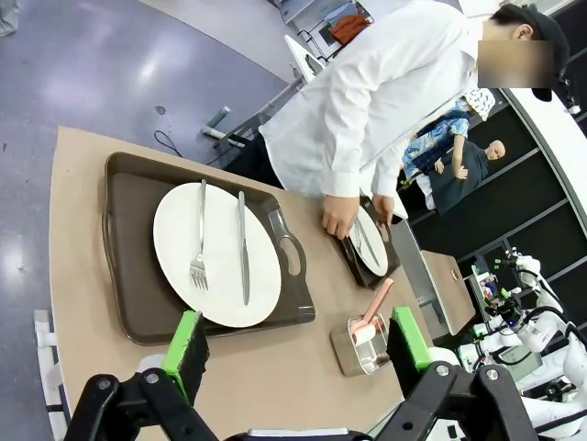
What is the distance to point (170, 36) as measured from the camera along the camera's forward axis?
6.912ft

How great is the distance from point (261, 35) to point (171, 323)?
3920 millimetres

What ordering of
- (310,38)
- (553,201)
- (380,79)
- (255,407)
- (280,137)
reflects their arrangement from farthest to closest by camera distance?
1. (310,38)
2. (553,201)
3. (280,137)
4. (380,79)
5. (255,407)

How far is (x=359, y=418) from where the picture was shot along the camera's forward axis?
1.988 feet

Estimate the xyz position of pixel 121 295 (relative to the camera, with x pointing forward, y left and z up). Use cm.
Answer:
(37.3, 21.3, -8.7)

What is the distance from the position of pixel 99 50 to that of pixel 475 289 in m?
4.442

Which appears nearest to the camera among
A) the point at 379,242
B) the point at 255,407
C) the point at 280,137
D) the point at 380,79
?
the point at 255,407

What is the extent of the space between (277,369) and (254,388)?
0.208 feet

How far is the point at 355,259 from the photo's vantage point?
90.0 cm

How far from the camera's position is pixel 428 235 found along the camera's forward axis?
4684 millimetres

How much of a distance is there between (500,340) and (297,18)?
16.711 feet

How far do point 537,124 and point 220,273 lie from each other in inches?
174.96

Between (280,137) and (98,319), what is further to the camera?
(280,137)

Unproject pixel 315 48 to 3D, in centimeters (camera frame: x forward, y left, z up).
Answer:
(434.9, -33.9, 255.8)

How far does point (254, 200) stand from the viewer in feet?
2.245

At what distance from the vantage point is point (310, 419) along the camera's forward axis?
1.679 feet

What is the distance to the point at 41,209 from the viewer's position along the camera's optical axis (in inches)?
37.68

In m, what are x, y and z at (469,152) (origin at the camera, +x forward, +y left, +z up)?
(2.529, -1.508, 0.628)

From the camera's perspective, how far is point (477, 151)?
8.337 ft

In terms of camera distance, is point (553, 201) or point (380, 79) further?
point (553, 201)

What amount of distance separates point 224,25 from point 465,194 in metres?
2.829

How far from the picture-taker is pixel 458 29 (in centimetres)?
60.2

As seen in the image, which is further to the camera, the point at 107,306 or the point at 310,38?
the point at 310,38
